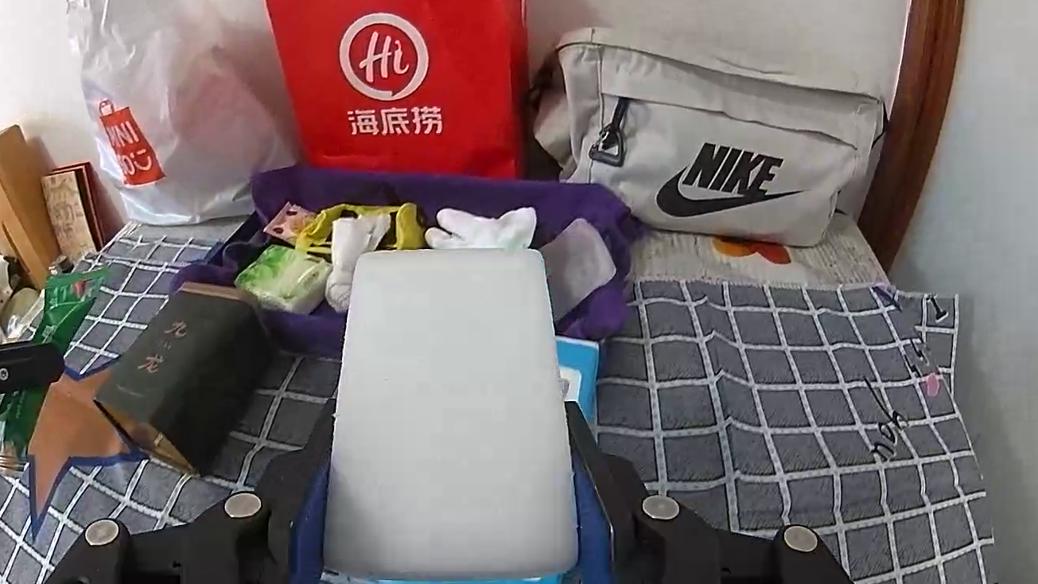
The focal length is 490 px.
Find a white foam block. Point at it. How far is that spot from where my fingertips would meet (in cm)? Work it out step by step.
Where the fingertips would meet: at (456, 422), depth ≈ 12.9 cm
White foam block: at (447, 415), depth ≈ 10.3 cm
Forward = object depth − fingertip depth = 10.3 − 12.9 = -2.6 cm
Right of the fingertips ≈ -0.2 cm
Down from the fingertips ≈ -0.9 cm
Straight-line distance = √(forward² + right² + down²) = √((-2.6)² + (-0.2)² + (-0.9)²) = 2.8 cm
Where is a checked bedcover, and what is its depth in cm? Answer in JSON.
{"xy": [801, 383], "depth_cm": 28.8}
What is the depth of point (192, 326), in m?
0.296
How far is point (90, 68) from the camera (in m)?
0.356
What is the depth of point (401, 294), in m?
0.122
